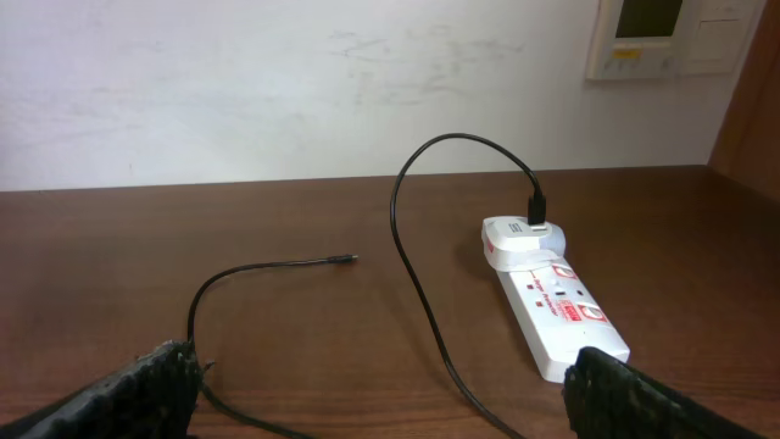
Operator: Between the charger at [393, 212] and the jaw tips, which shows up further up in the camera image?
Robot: The charger at [393, 212].
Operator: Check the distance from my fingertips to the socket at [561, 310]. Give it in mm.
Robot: 265 millimeters.
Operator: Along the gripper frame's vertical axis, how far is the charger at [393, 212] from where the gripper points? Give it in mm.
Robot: 111 millimeters down.
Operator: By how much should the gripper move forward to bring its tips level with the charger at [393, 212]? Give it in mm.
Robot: 344 millimeters.
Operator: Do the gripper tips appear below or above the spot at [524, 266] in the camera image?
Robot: Below.
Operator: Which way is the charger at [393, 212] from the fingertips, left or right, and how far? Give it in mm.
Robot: 5 millimeters right.
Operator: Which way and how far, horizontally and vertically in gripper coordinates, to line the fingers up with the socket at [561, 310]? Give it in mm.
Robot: 139 millimeters right, then 127 millimeters down.
